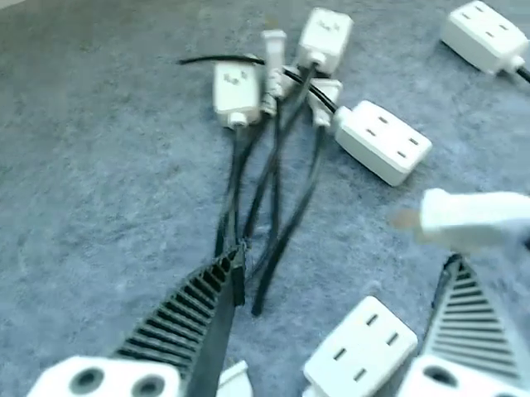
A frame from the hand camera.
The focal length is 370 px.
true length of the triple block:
54 mm
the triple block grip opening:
31 mm
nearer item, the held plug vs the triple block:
the held plug
